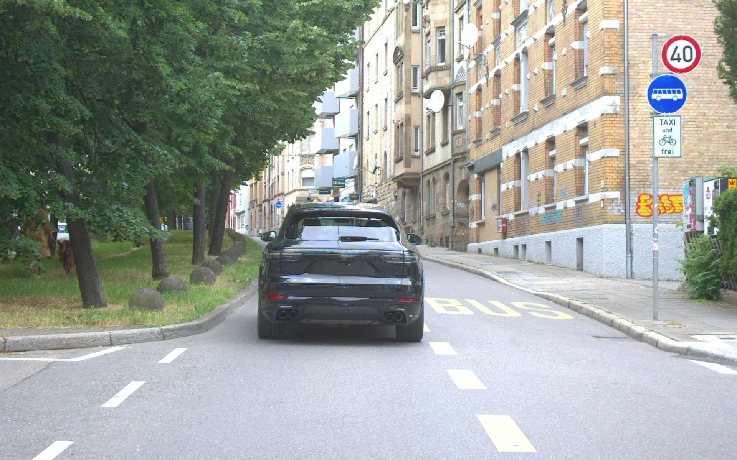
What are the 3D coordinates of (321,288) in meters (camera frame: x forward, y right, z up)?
(14.46, -0.50, -0.69)

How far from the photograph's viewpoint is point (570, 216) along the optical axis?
38.1 meters

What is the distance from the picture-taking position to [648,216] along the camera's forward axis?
109 ft

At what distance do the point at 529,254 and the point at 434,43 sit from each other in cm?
1823

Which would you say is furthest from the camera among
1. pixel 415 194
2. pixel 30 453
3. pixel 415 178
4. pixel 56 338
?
pixel 415 194

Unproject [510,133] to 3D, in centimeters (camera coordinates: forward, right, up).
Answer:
(4707, 516, 327)

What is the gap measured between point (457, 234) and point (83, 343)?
44492mm

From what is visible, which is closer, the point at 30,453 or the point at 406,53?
the point at 30,453

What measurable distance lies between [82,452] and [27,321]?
7.75 meters

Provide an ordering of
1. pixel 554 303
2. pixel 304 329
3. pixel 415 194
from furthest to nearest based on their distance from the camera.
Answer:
pixel 415 194 > pixel 554 303 > pixel 304 329

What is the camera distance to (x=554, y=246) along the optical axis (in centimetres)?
3980

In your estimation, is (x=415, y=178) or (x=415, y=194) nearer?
(x=415, y=178)

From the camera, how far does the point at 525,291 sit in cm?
2885

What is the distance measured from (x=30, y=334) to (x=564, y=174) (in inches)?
1067

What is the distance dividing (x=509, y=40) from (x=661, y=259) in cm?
1626

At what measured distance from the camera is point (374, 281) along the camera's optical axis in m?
14.6

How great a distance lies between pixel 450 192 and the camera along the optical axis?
199ft

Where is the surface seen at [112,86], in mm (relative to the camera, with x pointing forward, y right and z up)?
(18172, -3508, 1916)

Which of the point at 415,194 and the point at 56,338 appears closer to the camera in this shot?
the point at 56,338

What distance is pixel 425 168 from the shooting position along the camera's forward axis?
216ft

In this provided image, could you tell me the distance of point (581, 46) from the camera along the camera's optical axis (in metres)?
36.8

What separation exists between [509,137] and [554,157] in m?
7.22

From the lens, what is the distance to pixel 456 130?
59.6m
